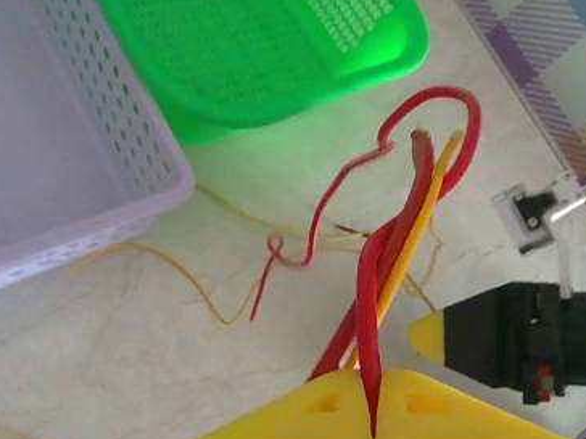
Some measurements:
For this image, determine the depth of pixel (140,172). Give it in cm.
42.4 centimeters.
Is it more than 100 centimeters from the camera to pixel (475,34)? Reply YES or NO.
NO.
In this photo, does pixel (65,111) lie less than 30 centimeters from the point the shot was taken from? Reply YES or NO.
NO.
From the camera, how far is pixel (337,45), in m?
0.583 meters.
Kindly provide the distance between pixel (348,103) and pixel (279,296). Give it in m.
0.208 meters.
